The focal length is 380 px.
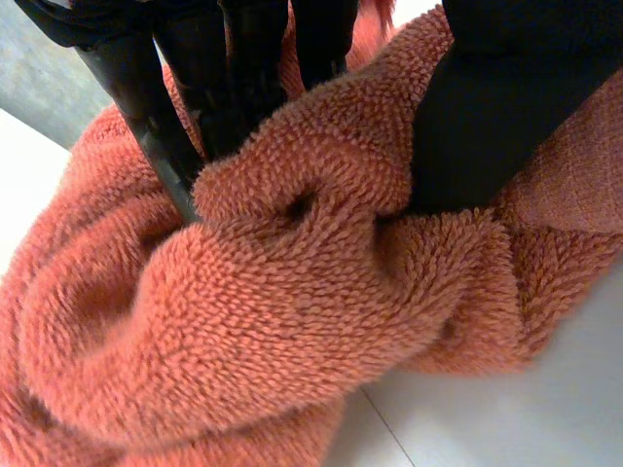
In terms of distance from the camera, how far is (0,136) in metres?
0.38

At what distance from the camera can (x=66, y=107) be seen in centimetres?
43.3

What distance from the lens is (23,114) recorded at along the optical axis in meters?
0.42

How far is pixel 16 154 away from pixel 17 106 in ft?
0.28

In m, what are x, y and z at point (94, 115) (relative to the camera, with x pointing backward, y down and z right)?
(-0.444, -0.143, -0.255)

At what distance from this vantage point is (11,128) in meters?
0.39

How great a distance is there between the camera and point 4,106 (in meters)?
0.41

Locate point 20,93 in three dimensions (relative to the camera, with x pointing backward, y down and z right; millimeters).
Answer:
(-416, -157, -320)

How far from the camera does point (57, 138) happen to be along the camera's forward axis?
17.29 inches

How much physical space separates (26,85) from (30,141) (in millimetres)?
69

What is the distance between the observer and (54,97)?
42.7 cm

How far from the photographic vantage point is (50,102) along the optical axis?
1.402 ft

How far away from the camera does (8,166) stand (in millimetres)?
352

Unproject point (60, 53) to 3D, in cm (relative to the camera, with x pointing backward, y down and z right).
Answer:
(-41.7, -20.2, -27.7)
